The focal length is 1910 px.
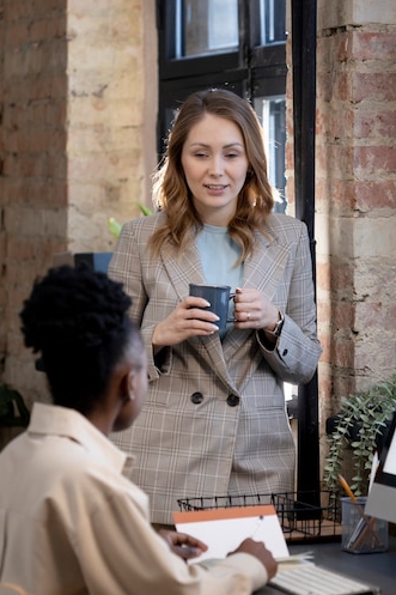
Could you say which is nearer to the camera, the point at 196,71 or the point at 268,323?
the point at 268,323

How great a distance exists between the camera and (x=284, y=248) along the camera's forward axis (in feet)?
13.8

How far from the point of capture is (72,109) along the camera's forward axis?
21.5ft

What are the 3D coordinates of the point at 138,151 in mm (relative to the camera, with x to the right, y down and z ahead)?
(-211, -514, 6754)

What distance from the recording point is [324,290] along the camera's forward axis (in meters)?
4.68

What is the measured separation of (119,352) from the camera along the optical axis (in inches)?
117

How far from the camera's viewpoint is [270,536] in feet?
11.5

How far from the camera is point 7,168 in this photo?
7.35m

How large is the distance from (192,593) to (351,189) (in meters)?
1.90

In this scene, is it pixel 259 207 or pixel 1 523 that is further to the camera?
pixel 259 207

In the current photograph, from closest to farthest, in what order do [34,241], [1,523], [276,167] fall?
[1,523] → [276,167] → [34,241]

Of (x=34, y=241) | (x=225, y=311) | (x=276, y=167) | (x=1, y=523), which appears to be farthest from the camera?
(x=34, y=241)

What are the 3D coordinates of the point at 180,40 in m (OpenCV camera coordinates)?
(-0.06, -0.89, 6.67)

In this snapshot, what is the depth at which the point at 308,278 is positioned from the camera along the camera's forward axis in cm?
428

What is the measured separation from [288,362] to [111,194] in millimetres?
2704

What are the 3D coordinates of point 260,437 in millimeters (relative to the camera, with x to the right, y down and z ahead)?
(134, 302, 4130)

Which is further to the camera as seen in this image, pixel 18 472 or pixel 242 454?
pixel 242 454

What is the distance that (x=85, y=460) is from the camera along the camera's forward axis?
9.37ft

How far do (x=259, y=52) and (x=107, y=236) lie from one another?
100cm

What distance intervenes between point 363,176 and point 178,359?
2.41 ft

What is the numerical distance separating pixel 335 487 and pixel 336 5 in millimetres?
1149

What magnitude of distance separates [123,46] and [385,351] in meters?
2.40

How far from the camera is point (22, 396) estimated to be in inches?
286
